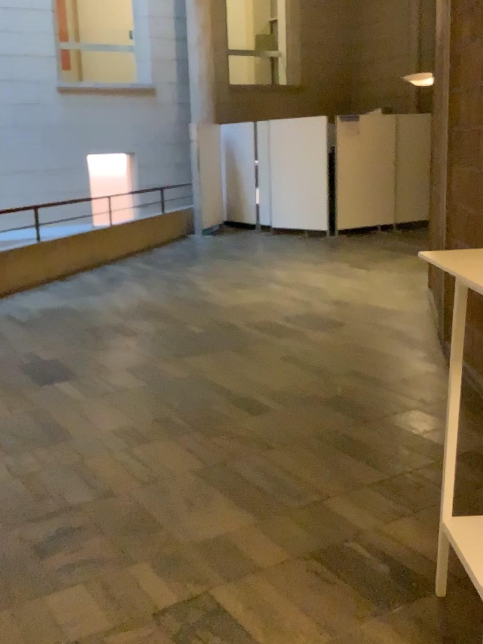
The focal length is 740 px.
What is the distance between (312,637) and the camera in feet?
7.74

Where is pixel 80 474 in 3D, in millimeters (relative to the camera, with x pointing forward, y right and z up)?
(3566, -768, -728)

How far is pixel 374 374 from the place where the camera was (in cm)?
487

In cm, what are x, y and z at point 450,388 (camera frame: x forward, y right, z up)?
(237, 66, -21)

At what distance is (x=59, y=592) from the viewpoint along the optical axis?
8.67 feet

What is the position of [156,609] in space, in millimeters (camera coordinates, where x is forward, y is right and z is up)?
(2526, -285, -963)

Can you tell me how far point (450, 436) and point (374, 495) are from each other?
0.93 m

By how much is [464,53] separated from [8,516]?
3.72 metres

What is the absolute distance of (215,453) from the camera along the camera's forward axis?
3756mm

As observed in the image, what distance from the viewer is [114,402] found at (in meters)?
4.56

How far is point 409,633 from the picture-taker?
7.72ft

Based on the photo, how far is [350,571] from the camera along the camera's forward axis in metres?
2.70

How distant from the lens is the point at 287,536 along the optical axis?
2945 mm

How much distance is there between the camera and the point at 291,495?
3.29m

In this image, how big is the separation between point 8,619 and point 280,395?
2.37m
